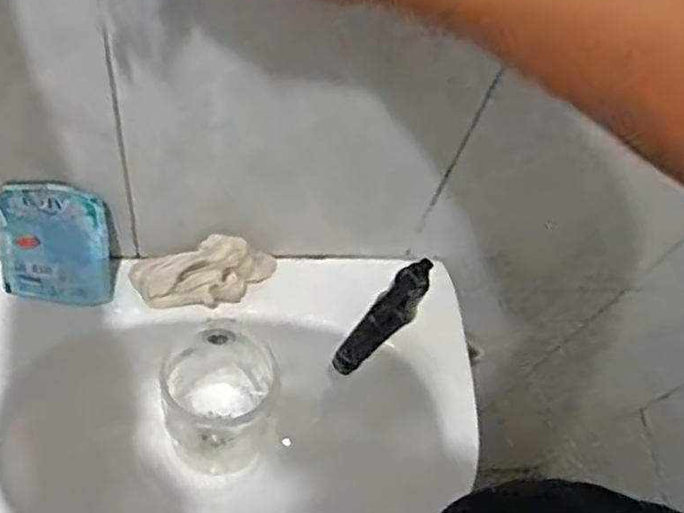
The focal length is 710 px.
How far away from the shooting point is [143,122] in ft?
1.604

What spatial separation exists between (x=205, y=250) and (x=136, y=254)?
3.21 inches

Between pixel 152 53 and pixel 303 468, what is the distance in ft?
1.314

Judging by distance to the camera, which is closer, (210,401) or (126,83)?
(126,83)

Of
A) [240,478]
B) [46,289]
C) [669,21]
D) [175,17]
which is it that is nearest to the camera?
[669,21]

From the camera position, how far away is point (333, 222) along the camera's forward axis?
0.623 meters

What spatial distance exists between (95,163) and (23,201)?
0.074 metres

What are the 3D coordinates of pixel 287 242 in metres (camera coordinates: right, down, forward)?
(-0.053, -0.010, 0.631)

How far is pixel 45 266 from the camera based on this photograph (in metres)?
0.578

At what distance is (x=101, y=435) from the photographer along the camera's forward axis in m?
0.606

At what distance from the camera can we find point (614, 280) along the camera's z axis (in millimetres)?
751

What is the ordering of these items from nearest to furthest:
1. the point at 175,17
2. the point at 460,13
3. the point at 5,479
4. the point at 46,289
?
the point at 460,13 → the point at 175,17 → the point at 5,479 → the point at 46,289

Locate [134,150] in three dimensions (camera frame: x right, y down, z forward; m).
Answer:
(-0.153, -0.076, 0.510)

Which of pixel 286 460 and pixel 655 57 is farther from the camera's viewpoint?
pixel 286 460

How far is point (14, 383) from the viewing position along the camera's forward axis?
560 millimetres

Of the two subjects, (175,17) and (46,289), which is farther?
(46,289)

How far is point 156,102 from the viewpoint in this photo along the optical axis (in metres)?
0.471

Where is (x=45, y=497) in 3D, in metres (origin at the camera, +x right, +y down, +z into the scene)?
(-0.250, 0.202, 0.541)

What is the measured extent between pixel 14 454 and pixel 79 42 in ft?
1.095

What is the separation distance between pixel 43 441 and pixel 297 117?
340 mm

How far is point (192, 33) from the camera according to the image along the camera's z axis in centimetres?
42.2

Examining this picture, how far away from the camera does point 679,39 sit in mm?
316

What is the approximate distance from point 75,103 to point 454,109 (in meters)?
0.259
